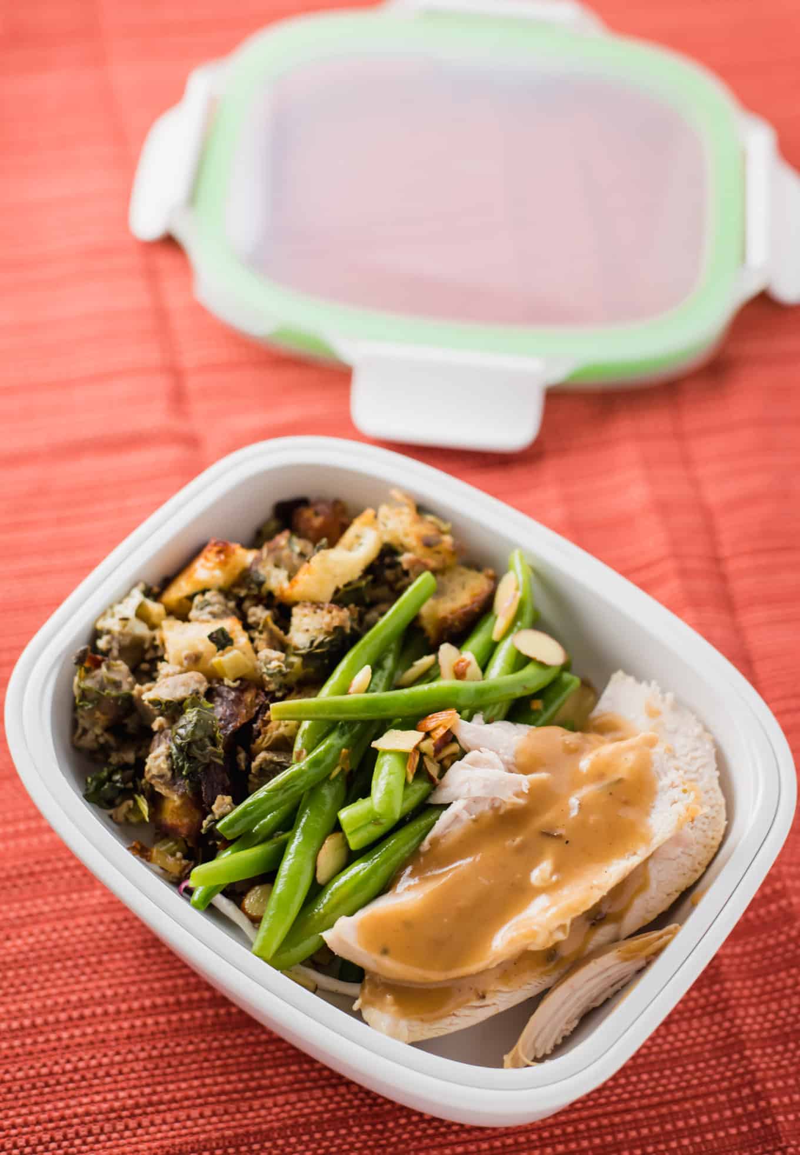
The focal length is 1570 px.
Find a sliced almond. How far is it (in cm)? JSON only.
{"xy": [505, 604], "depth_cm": 39.2}
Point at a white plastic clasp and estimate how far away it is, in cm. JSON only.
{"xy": [448, 395], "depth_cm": 48.4}
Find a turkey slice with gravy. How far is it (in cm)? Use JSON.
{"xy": [606, 911], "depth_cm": 36.5}
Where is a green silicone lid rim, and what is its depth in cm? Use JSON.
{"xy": [477, 338], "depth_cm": 49.0}
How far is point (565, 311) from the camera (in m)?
0.515
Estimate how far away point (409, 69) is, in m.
0.549
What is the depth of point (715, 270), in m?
0.508
